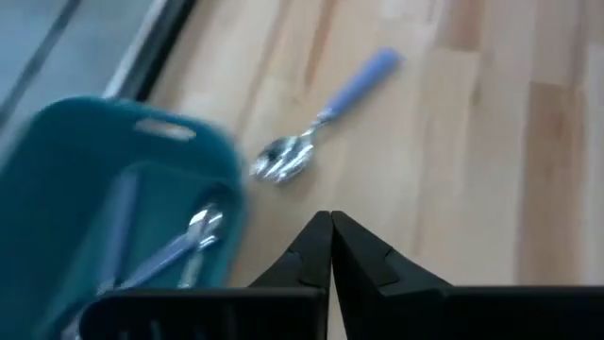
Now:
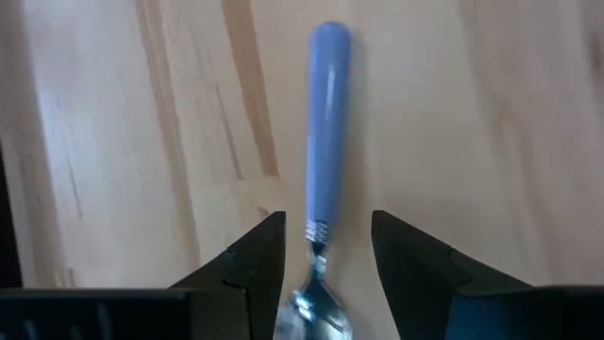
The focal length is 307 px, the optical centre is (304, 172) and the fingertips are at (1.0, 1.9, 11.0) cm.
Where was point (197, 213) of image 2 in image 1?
[262, 87]
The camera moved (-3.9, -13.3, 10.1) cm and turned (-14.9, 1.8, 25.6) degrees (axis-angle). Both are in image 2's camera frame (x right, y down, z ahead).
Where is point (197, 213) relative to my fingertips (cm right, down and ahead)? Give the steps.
In image 1: (262, 87)
Lens distortion: small
Without the rotation = (262, 87) rotated by (14.9, -1.8, -25.6) degrees = (192, 27)
Parallax in y = 27 - 213 = -186 px
Pixels from centre = 27 - 172 = -145 px
Depth = (focal length × move down - pixels from centre × move ahead) / parallax = (307 × (-13.3) - (-145) × 10.1) / (-186) = (-4083.1 - (-1464.5)) / (-186) = -2618.6 / (-186) = 14.1 cm
Right of the camera = (x - centre x) × depth / focal length = (197 - 304) × 14.1 / 307 = -4.9 cm
Down from the camera = (y - centre y) × depth / focal length = (213 - 172) × 14.1 / 307 = 1.9 cm
Offset = (right, down, depth) - fingertips = (-4.9, 1.9, 14.1) - (1.0, 1.9, 11.0) = (-5.9, 0.0, 3.1) cm
Between the fingers? no
